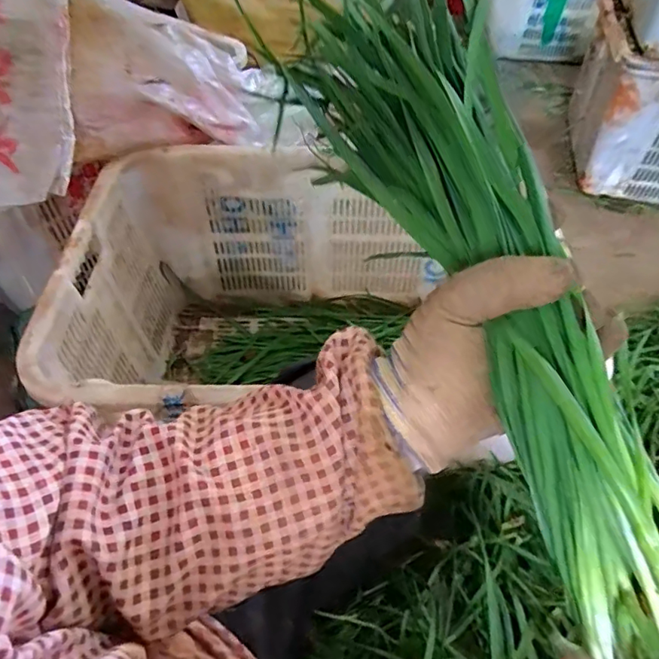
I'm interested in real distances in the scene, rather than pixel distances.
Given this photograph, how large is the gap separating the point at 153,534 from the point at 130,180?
65.4 centimetres

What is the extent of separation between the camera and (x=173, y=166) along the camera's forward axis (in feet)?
2.647

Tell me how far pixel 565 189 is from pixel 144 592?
1278mm

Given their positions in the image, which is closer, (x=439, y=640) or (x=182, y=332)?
(x=439, y=640)

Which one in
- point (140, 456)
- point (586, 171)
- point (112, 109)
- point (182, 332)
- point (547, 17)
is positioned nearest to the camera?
point (140, 456)

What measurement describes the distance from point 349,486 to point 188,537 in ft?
0.275

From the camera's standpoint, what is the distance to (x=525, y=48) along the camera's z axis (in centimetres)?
157.1

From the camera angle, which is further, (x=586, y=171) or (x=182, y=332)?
(x=586, y=171)

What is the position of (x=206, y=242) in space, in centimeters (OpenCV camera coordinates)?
(-22.6, -16.2, 94.0)

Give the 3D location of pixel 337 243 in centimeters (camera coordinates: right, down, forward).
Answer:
(1.4, -16.2, 96.1)

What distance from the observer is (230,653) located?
36.2cm

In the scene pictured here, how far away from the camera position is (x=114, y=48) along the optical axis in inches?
29.38

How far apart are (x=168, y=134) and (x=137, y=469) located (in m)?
0.649

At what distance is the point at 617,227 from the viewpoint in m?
1.154

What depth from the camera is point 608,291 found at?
104.6 centimetres

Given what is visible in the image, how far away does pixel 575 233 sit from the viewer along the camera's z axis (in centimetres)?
113.4

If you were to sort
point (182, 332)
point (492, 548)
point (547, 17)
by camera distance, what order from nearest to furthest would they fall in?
1. point (492, 548)
2. point (182, 332)
3. point (547, 17)

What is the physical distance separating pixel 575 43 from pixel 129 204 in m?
1.455

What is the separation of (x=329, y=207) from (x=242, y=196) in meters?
0.152

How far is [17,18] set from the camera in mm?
744

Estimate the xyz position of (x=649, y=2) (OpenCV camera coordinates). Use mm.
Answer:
(597, -613, 952)

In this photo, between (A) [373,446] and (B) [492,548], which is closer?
(A) [373,446]

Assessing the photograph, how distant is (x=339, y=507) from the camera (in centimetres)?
27.3
